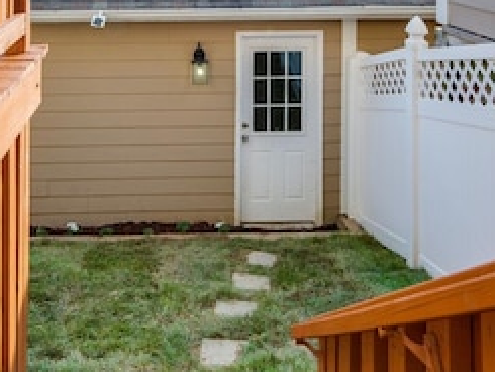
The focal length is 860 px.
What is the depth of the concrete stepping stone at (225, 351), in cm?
475.8
